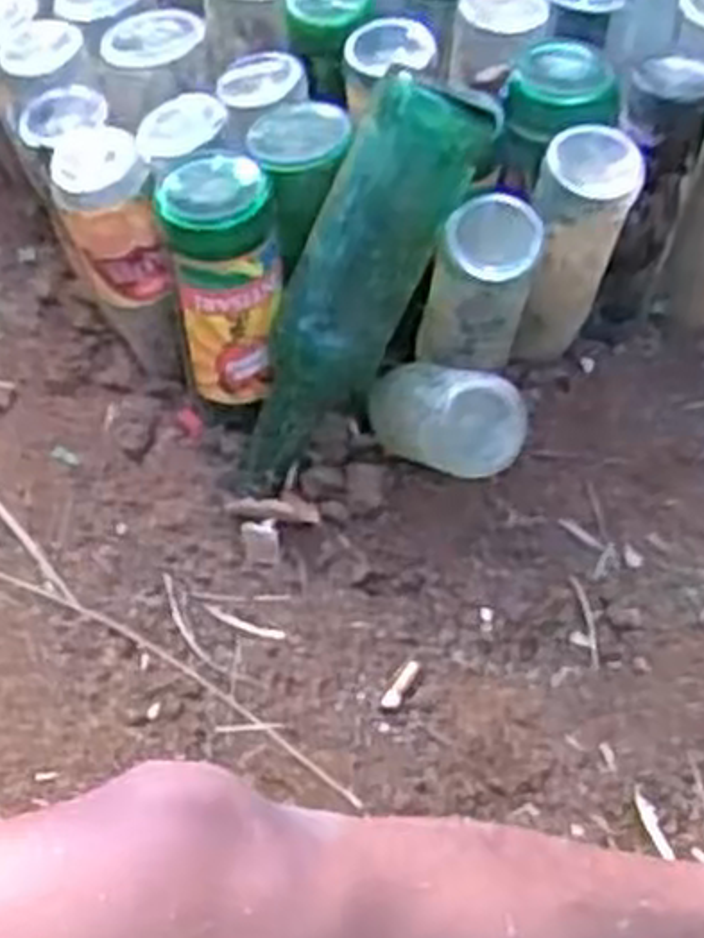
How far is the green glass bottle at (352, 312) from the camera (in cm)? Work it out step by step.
Edges: (449, 89), (245, 496)
Actual size ≈ 28.3 cm
Size in pixels = √((449 − 245)² + (496 − 89)²) = 455 px
Focal length ≈ 1330 px
Distance = focal length × actual size / size in pixels = 1330 × 28.3 / 455 = 82.7 cm
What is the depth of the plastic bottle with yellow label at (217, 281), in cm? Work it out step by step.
Edges: (201, 155), (254, 409)
Actual size ≈ 16.3 cm
Size in pixels = √((254 − 201)² + (409 − 155)²) = 259 px
Distance = focal length × actual size / size in pixels = 1330 × 16.3 / 259 = 83.7 cm
